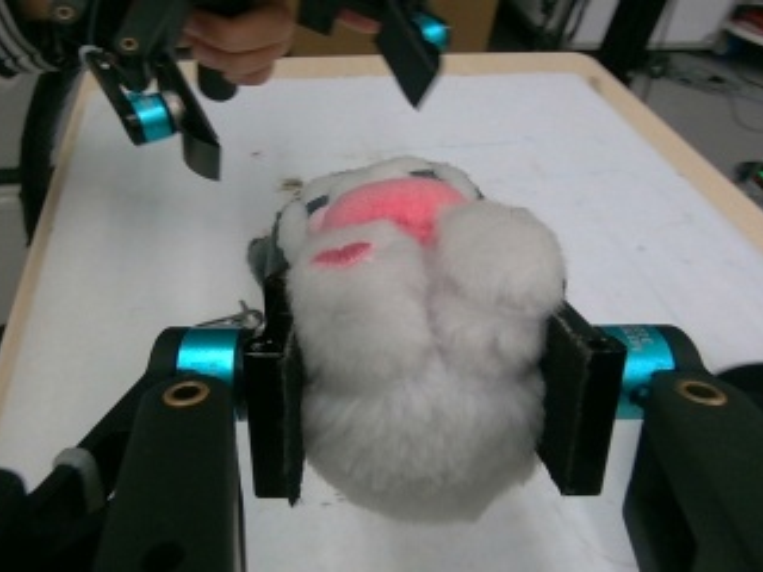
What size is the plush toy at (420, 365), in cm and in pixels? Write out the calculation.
Physical size ≈ 6.8 cm
Opposite edges: (420, 160), (420, 518)
Size in pixels = 518 − 160 = 358 px
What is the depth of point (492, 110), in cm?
50.1
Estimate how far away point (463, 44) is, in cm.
188.0
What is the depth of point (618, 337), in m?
0.080
